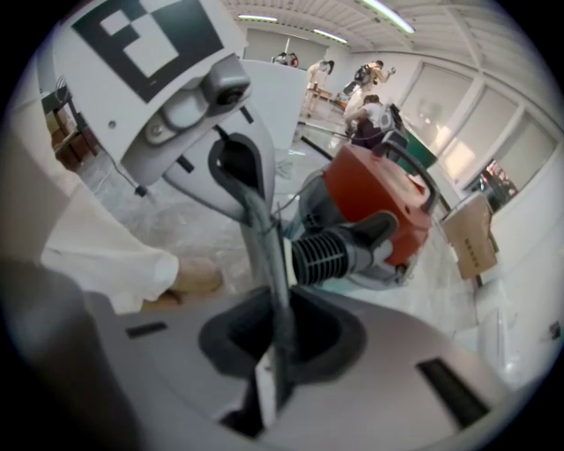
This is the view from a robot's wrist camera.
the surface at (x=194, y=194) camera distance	3.3 in
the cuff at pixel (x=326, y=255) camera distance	4.6 in
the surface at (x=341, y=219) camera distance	6.7 in
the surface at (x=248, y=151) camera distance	4.2 in
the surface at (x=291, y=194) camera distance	28.4 in
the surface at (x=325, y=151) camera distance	41.8 in
